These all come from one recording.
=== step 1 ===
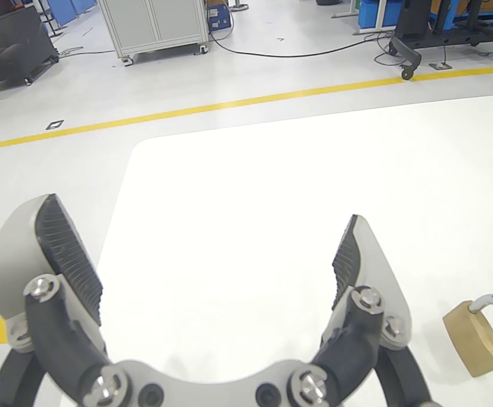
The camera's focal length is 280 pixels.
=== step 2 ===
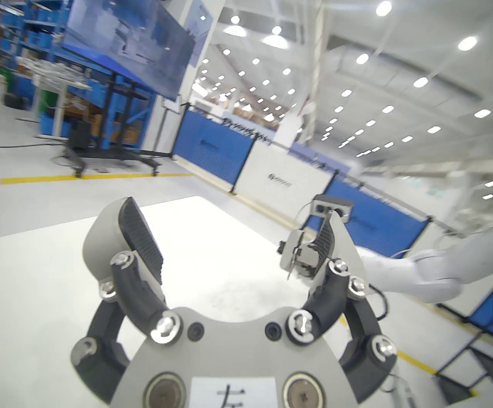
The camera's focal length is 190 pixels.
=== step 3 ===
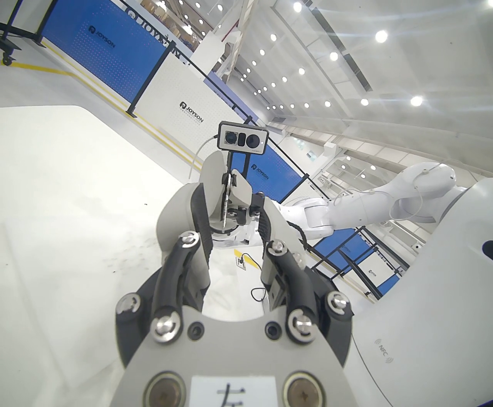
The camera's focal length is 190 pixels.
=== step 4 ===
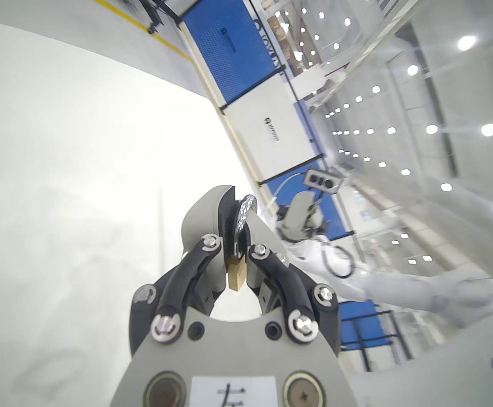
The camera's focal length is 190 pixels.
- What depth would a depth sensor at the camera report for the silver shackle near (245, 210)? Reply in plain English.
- Measured from the camera, the silver shackle near (245, 210) is 0.12 meters away.
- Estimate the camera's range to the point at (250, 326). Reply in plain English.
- In this image, the depth of the point at (250, 326) is roughly 0.06 meters.
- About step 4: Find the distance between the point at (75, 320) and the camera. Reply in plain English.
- Measured from the camera, the point at (75, 320) is 0.15 meters away.
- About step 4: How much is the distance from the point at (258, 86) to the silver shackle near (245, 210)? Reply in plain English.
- The actual distance between the point at (258, 86) and the silver shackle near (245, 210) is close to 3.10 meters.
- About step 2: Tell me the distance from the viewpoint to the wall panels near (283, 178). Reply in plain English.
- Relative to the camera, the wall panels near (283, 178) sits at a depth of 2.97 meters.
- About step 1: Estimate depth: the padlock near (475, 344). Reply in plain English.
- Measured from the camera, the padlock near (475, 344) is 0.20 meters away.
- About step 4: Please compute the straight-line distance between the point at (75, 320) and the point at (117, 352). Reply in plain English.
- The direct distance between the point at (75, 320) and the point at (117, 352) works out to 0.05 meters.
